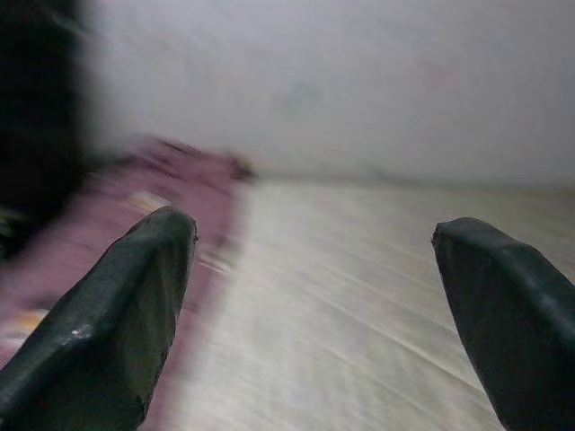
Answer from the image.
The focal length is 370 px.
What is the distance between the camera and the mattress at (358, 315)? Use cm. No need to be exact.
68 centimeters.
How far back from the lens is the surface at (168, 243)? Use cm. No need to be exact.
8 centimeters.
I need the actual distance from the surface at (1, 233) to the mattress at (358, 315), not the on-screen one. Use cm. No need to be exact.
97 centimeters.
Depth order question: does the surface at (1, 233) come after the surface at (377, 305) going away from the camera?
Yes.
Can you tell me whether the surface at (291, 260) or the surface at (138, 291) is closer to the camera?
The surface at (138, 291).
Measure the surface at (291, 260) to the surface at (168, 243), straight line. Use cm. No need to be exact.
76 centimeters.
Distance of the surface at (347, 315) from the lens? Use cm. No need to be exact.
68 centimeters.
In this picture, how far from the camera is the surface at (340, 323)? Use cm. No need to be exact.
66 centimeters.
